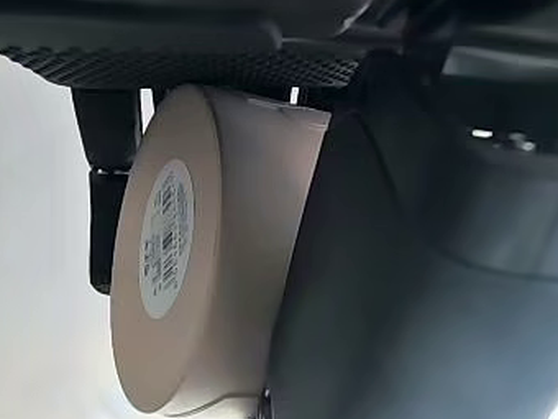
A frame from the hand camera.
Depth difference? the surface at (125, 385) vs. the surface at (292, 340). 2.6 centimetres
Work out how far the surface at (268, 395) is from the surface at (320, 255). 2.8 centimetres
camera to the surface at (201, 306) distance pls 8.0 centimetres
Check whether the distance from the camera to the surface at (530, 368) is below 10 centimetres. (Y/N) Y
